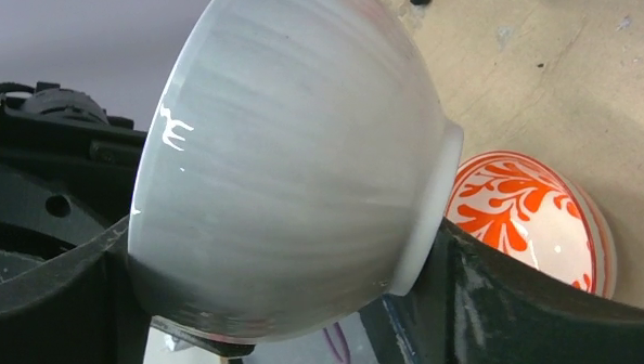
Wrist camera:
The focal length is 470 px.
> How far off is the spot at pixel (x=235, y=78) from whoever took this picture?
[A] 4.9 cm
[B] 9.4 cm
[B] 9.4 cm
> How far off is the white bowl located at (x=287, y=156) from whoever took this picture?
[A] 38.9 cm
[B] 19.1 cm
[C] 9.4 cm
[C] 9.4 cm
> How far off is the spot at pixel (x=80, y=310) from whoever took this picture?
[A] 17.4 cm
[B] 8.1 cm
[B] 8.1 cm
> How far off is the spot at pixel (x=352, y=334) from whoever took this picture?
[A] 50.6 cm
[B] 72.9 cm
[A] 50.6 cm
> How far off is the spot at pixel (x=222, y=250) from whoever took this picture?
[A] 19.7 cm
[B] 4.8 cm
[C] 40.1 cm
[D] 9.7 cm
[D] 9.7 cm
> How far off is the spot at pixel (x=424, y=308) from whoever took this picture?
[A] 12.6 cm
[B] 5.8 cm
[A] 12.6 cm
